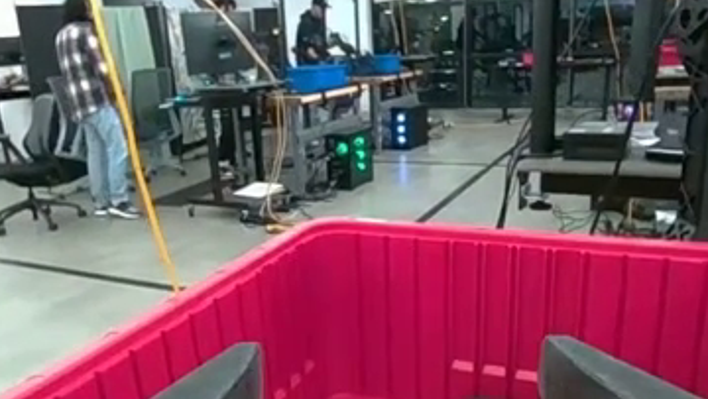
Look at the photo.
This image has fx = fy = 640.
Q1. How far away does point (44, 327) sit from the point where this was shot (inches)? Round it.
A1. About 113 in from the camera.

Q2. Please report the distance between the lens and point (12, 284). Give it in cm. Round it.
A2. Around 341 cm.

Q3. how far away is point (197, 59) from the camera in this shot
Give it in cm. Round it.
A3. Maybe 430 cm.

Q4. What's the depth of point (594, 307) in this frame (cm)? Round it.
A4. Roughly 56 cm from the viewpoint.

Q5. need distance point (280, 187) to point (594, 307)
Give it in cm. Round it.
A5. Around 399 cm.

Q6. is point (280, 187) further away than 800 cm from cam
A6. no

